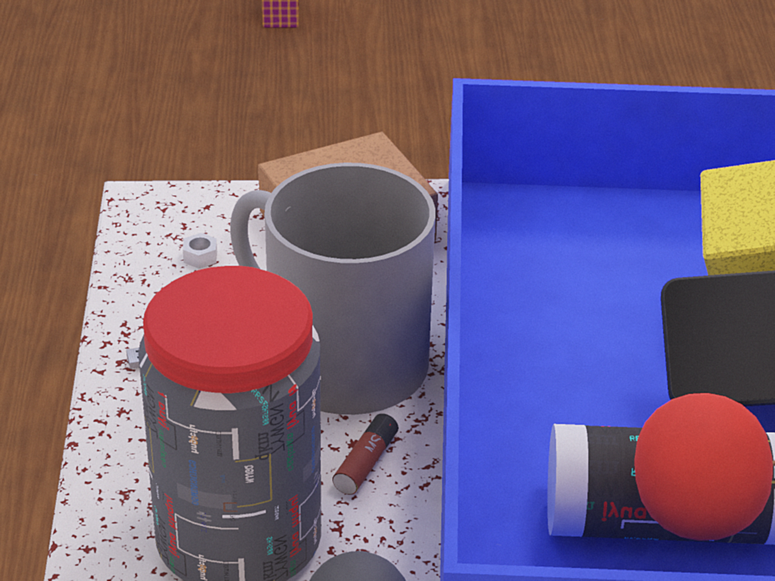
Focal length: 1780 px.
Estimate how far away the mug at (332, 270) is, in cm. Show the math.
Actual size ≈ 13.3 cm
Opposite edges: (332, 163), (332, 413)
Apparent size = 413 − 163 = 250 px
Depth = focal length × actual size / apparent size = 1780 × 13.3 / 250 = 94.7 cm
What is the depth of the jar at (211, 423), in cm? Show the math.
Actual size ≈ 7.9 cm
Opposite edges: (145, 424), (320, 422)
Apparent size = √((320 − 145)² + (424 − 422)²) = 175 px
Depth = focal length × actual size / apparent size = 1780 × 7.9 / 175 = 80.4 cm
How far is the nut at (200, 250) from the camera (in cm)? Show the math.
Actual size ≈ 2.0 cm
Opposite edges: (182, 250), (216, 250)
Apparent size = 216 − 182 = 34 px
Depth = focal length × actual size / apparent size = 1780 × 2.0 / 34 = 104.7 cm
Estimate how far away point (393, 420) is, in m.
0.925
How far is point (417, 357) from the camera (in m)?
0.947
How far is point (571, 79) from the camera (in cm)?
237.4
